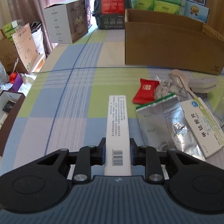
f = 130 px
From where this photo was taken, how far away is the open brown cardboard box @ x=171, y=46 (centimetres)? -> About 27.6 cm.
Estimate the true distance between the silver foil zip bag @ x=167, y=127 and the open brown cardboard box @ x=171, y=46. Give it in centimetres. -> About 23.0 cm.
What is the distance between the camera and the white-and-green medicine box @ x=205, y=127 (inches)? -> About 7.5 in.
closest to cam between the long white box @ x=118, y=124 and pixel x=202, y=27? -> The long white box @ x=118, y=124.
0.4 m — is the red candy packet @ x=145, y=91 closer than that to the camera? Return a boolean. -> True
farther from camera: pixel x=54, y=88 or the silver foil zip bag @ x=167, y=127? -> Pixel x=54, y=88.
